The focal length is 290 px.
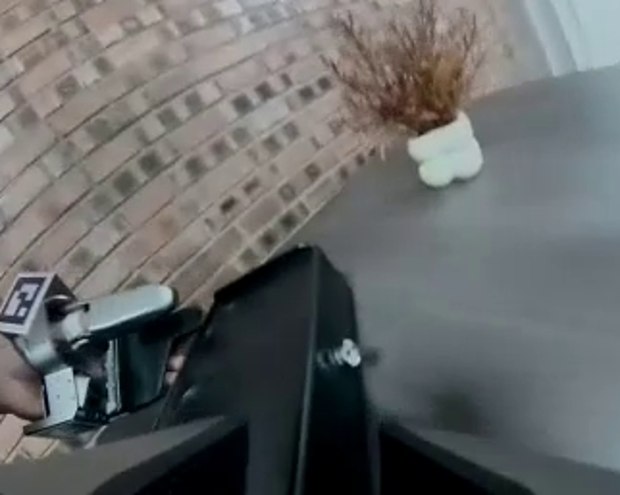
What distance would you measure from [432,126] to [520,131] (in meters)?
0.190

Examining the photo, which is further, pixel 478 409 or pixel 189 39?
pixel 189 39

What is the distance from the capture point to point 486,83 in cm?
135.1

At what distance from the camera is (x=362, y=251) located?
39.1 cm

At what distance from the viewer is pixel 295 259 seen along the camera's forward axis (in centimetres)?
31.3

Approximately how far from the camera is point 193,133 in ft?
2.008

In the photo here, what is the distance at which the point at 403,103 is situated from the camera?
1.136ft

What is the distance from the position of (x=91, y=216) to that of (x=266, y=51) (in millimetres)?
587

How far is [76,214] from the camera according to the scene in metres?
0.487

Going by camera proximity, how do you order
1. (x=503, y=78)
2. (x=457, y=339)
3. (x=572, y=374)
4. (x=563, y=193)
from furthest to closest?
(x=503, y=78) → (x=563, y=193) → (x=457, y=339) → (x=572, y=374)

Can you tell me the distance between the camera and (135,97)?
0.541 metres

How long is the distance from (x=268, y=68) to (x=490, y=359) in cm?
79.4

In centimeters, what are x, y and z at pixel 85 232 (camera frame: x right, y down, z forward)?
(-44.5, -4.1, 49.7)

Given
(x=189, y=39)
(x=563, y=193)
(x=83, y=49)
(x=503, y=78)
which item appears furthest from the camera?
(x=503, y=78)

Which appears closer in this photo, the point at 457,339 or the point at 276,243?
the point at 457,339

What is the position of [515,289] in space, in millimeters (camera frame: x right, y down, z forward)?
(162, 30, 201)

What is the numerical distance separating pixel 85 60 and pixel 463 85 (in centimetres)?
70.2

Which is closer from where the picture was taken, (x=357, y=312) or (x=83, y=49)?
(x=357, y=312)

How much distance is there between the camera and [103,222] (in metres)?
0.516

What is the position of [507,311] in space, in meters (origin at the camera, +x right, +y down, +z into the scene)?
(0.149, 0.045, 0.191)

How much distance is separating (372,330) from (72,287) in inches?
22.67

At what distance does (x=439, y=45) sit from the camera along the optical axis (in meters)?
0.296

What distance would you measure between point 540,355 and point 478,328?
0.050 m
